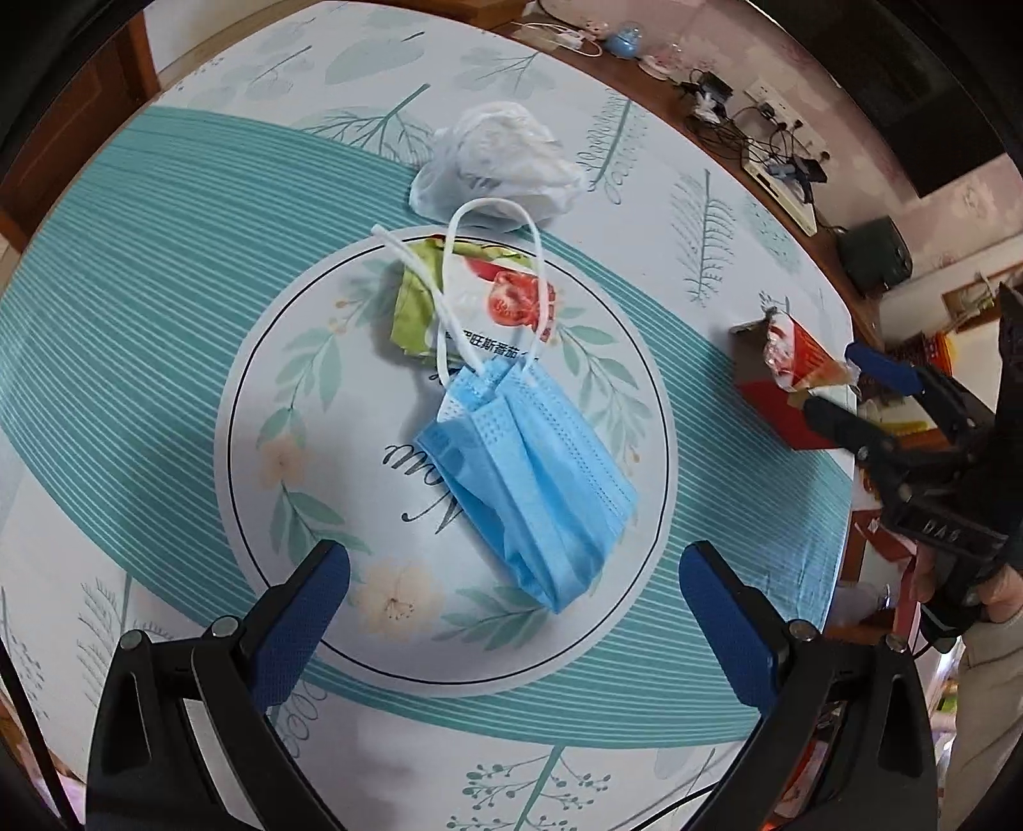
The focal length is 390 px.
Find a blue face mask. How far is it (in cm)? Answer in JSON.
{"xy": [513, 448], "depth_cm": 12.2}
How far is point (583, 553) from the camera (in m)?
0.129
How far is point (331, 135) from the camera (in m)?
0.148
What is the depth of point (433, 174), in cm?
15.0
